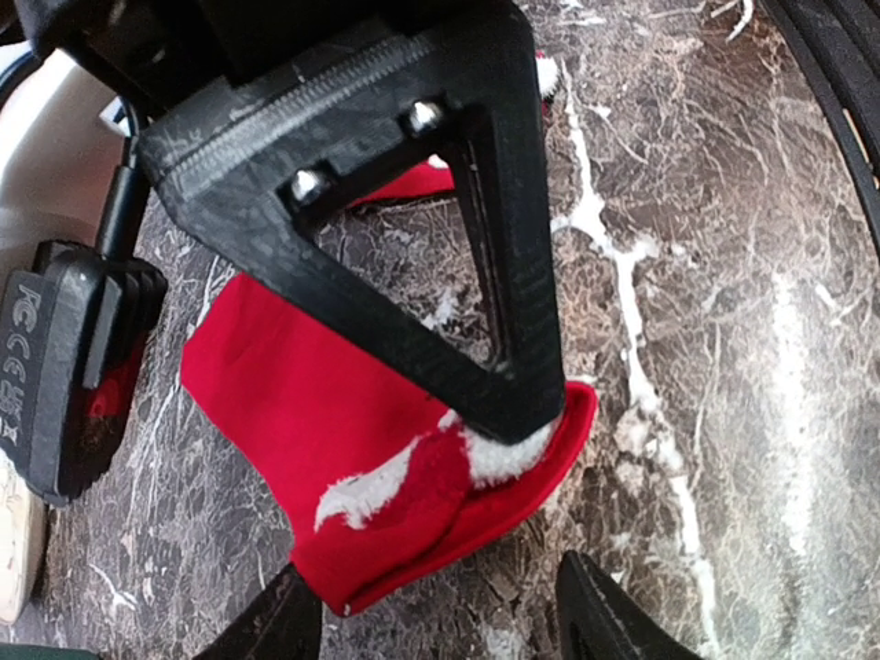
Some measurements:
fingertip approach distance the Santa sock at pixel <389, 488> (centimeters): 2
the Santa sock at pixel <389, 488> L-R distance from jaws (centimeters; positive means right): -1
